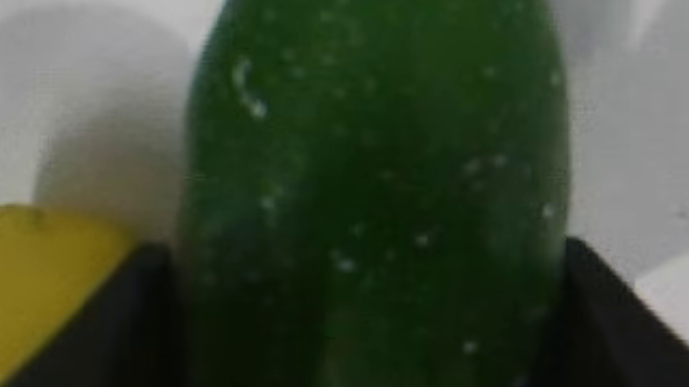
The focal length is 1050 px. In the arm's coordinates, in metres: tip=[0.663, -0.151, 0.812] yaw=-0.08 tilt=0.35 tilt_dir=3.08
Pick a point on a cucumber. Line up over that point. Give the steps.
Cucumber: at (371, 224)
Where the gripper would land: (353, 315)
Error right in the picture ~ 0.008 m
Error up in the picture ~ 0.025 m
Picture right, in the arm's axes = (cos(yaw), sin(yaw)) = (cos(-0.08), sin(-0.08)) = (0.997, -0.080)
Picture up, in the arm's axes = (-sin(yaw), cos(yaw)) = (0.080, 0.997)
Move = error right * picture right + error up * picture up = 0.008 * (0.997, -0.080) + 0.025 * (0.080, 0.997) = (0.010, 0.024) m
Goal = tip + move = (0.663, -0.151) + (0.010, 0.024) = (0.673, -0.127) m
Length of the move = sqrt(0.010**2 + 0.024**2) = 0.026 m
Lined up already (within 0.02 m)? 0.026 >= 0.02, so no
